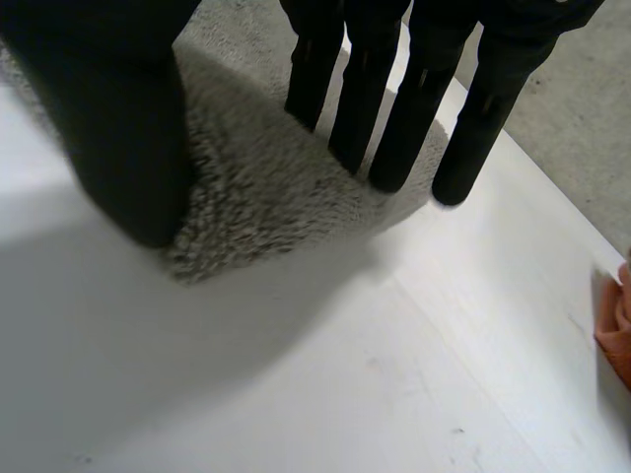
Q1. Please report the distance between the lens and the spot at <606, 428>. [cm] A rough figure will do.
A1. 22 centimeters

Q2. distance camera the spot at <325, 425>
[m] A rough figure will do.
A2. 0.12 meters

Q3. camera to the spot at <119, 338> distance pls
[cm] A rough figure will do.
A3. 10 centimeters

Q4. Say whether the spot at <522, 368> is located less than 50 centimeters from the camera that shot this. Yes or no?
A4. Yes

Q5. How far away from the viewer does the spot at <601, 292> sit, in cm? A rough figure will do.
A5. 38 centimeters

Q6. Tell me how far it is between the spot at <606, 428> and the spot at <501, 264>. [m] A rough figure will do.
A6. 0.11 meters

